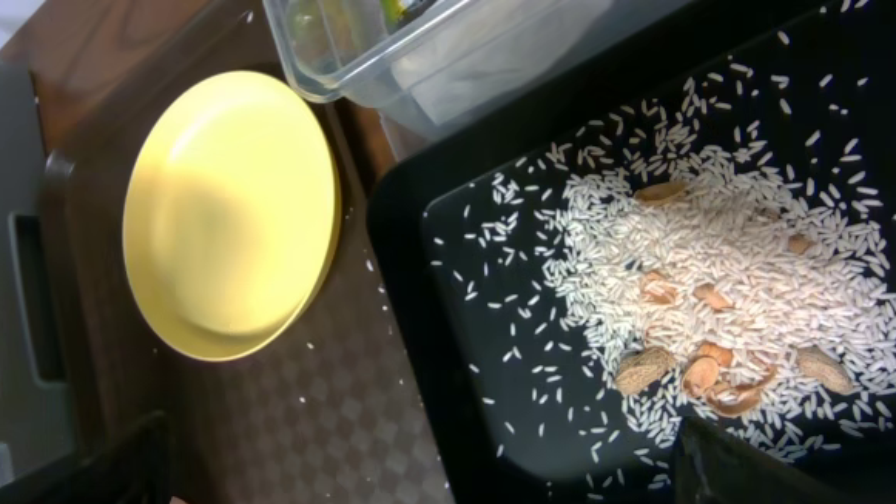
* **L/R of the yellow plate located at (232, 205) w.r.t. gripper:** Left.
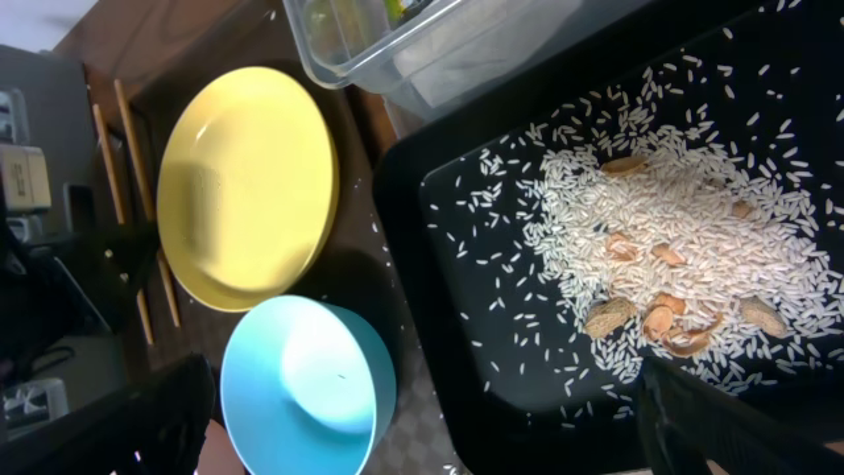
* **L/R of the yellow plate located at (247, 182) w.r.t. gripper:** Left.
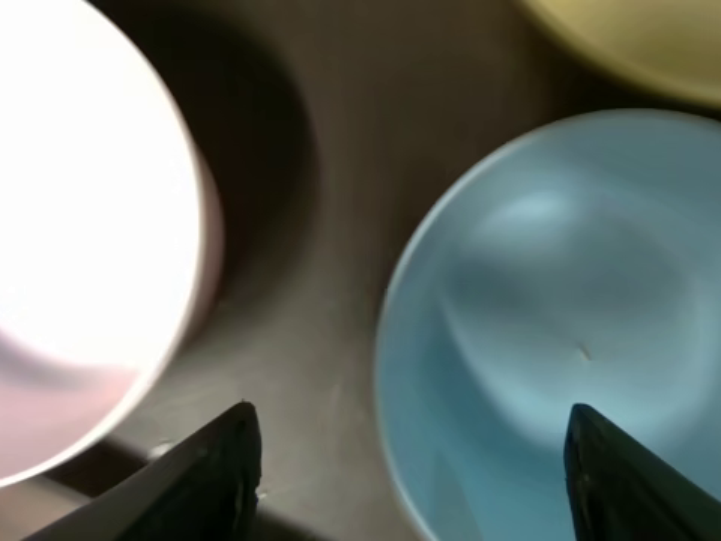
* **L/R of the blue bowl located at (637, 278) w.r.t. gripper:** Right.
